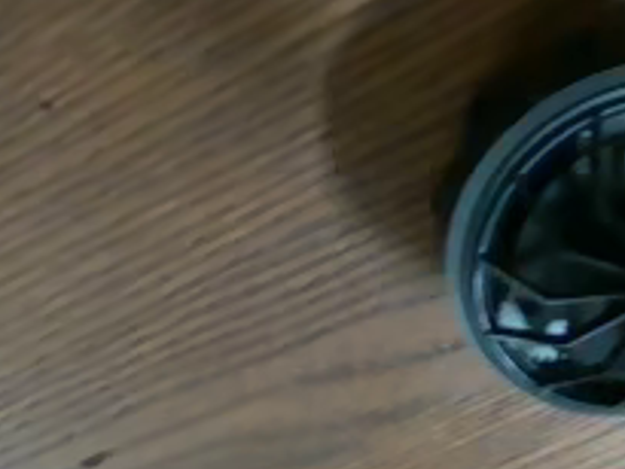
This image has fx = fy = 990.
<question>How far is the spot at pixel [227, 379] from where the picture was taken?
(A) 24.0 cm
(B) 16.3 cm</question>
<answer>(B)</answer>
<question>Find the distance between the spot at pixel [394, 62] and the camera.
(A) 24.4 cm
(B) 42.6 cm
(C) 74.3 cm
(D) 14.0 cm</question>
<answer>(D)</answer>
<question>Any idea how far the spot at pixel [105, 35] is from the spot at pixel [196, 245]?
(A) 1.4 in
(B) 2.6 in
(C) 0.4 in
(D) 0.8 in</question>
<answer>(A)</answer>
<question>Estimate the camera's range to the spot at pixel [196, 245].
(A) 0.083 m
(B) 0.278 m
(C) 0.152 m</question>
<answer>(C)</answer>
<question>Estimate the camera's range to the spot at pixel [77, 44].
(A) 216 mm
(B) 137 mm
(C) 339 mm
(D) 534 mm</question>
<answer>(B)</answer>
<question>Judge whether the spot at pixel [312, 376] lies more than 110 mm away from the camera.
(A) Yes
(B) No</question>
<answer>(A)</answer>
